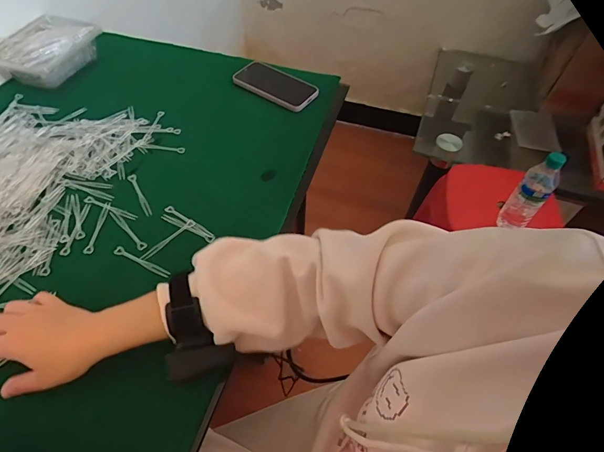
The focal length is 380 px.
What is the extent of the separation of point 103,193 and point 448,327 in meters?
0.502

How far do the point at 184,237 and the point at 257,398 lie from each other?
0.311 metres

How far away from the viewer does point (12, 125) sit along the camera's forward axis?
616 millimetres

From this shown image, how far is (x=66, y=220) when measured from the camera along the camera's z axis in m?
0.524

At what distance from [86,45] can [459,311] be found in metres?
0.789

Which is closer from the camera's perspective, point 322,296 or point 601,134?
point 322,296

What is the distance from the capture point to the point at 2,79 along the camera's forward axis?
68.3cm

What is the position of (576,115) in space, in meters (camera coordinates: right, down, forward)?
(0.806, -0.325, 1.108)

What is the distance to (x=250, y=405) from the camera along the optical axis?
0.633 m

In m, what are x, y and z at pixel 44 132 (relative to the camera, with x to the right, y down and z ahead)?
(-0.410, -0.148, 0.600)

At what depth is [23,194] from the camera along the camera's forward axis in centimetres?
52.9

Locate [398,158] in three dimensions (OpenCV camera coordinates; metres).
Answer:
(0.406, -0.285, 1.581)

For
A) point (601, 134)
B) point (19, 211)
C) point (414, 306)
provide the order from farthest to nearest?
point (601, 134)
point (19, 211)
point (414, 306)

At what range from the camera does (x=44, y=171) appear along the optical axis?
558 millimetres

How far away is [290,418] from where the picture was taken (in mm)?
627

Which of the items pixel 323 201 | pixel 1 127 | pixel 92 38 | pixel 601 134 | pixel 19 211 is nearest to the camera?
pixel 19 211

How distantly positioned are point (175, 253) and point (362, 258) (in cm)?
26.7

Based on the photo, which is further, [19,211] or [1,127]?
[1,127]

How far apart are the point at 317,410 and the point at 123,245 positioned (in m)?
0.406

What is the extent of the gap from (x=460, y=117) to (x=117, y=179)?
4.382 feet

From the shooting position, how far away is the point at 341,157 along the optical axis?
59.73 inches

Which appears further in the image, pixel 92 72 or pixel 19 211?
pixel 92 72

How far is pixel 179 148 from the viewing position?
0.612 m
